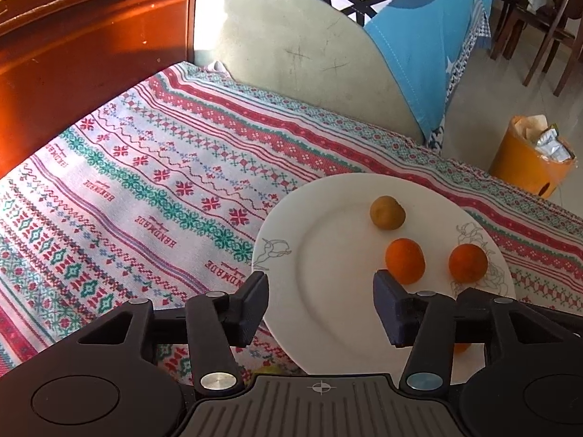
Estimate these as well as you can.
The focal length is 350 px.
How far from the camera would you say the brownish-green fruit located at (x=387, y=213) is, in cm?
Approx. 26.8 cm.
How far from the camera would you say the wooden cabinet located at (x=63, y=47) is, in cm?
Approx. 23.1 cm.
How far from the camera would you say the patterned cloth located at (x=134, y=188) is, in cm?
Approx. 26.2 cm.
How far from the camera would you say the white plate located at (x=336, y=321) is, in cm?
Approx. 21.6 cm.
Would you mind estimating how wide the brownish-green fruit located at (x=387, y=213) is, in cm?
Approx. 2.5 cm.
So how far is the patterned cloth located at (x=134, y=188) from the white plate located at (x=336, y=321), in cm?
Approx. 19.2 cm.
